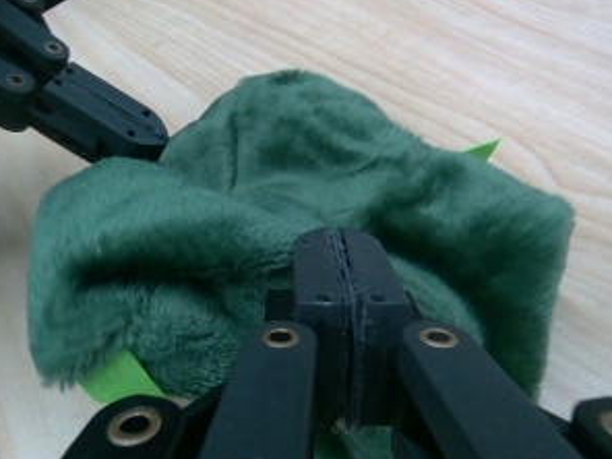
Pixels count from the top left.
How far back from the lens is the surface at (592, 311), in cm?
The camera is 16.1 cm from the surface at (592, 311).
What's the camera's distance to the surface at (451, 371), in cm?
Somewhere near 6.2 cm.
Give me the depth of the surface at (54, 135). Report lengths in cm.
I'd say 14.8 cm.
